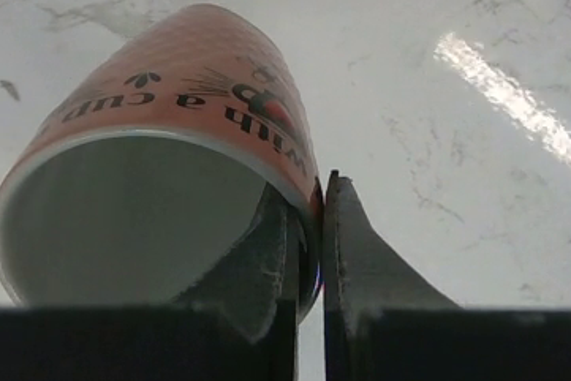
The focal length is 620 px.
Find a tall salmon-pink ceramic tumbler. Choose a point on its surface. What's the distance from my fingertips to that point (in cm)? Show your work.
Where the fingertips would meet: pixel (314, 189), depth ≈ 14.9 cm
Tall salmon-pink ceramic tumbler: pixel (138, 184), depth ≈ 16.1 cm
Ahead = object depth - fingertip depth = 16.1 - 14.9 = 1.2 cm
Right of the fingertips ≈ -4.6 cm
Down from the fingertips ≈ 0.1 cm
Total distance = √(ahead² + right² + down²) = √(1.2² + (-4.6)² + 0.1²) = 4.8 cm
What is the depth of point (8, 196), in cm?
11.7
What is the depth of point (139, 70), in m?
0.130
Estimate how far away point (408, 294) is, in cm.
7.9
